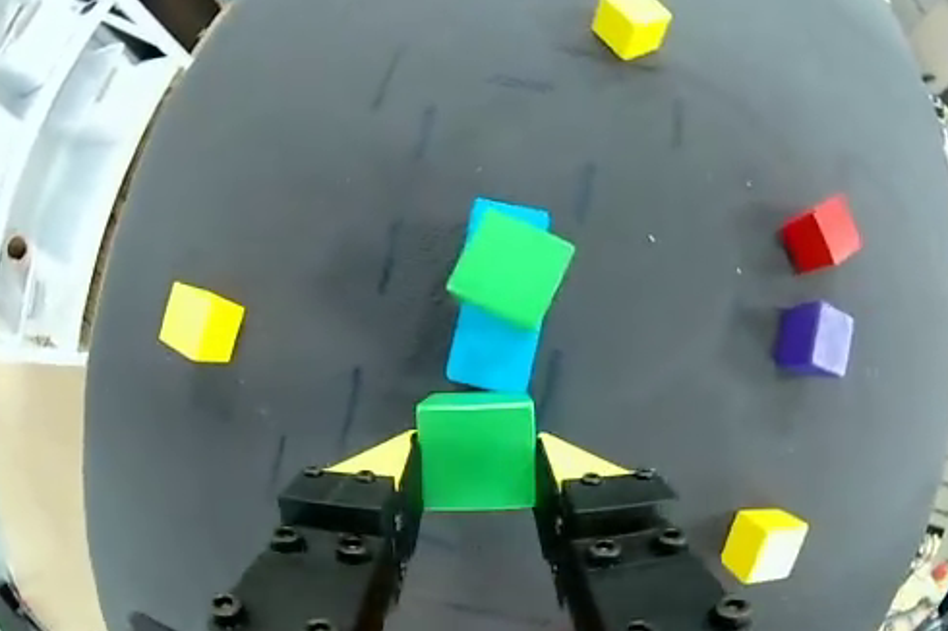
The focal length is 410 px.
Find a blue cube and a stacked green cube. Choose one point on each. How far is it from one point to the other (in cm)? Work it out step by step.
Blue cube: pixel (490, 351), depth ~ 14.7 cm
Stacked green cube: pixel (509, 270), depth ~ 12.2 cm
Difference in the image plane ~ 2.9 cm
Depth difference = 14.7 - 12.2 = 2.5 cm
Straight-line distance = sqrt(difference in the image plane**2 + depth difference**2) = sqrt(2.9**2 + 2.5**2) = 3.8 cm
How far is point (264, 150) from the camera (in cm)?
20.3
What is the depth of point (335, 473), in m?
0.08
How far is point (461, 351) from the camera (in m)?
0.15
